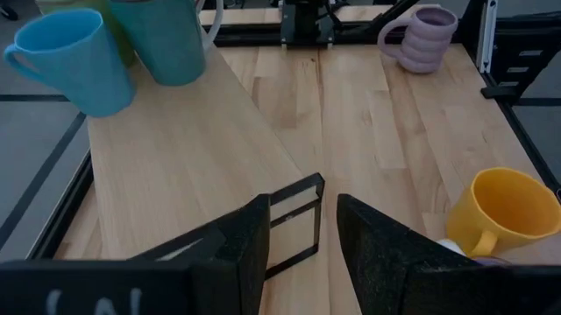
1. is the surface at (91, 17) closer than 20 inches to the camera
Yes.
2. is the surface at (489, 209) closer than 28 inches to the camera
Yes.
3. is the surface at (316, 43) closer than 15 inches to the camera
No.
